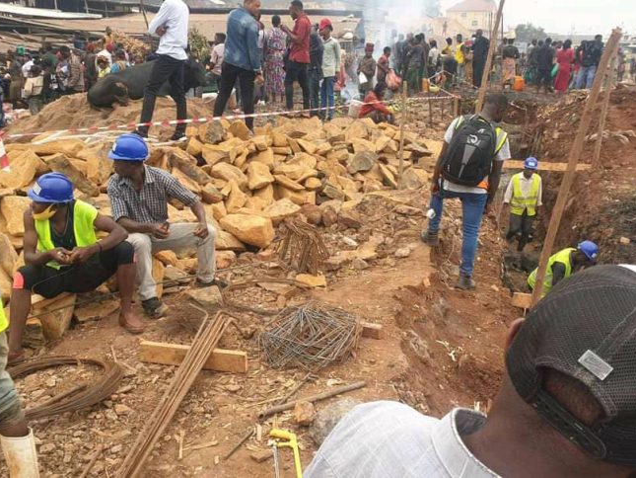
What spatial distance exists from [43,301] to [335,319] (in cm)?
220

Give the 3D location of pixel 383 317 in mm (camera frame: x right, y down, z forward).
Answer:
(515, 626, 4549)

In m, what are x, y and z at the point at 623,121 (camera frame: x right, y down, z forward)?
(6.32, -2.43, 12.15)

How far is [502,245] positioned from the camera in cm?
873

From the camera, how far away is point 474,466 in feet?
3.17

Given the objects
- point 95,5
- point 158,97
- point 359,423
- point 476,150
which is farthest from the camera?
point 95,5

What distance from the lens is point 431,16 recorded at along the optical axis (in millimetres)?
53102

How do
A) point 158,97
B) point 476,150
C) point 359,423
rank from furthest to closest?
point 158,97, point 476,150, point 359,423

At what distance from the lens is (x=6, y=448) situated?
257cm

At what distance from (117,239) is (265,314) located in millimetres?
1275

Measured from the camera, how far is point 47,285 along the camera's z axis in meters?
4.05

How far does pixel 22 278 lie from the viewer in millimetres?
3892

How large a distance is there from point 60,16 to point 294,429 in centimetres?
2284

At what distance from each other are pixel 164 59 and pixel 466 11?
255 feet

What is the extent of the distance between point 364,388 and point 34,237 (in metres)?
2.52

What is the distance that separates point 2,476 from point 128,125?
19.2 feet

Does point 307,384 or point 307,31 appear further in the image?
point 307,31

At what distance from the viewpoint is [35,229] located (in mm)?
3916

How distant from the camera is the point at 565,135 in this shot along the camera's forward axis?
12.6 meters

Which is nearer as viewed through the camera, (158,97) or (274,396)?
(274,396)

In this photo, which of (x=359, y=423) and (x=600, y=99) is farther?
(x=600, y=99)

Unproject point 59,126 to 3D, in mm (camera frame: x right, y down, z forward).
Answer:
(-4318, -1871, 9193)

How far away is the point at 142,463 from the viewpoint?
287 centimetres
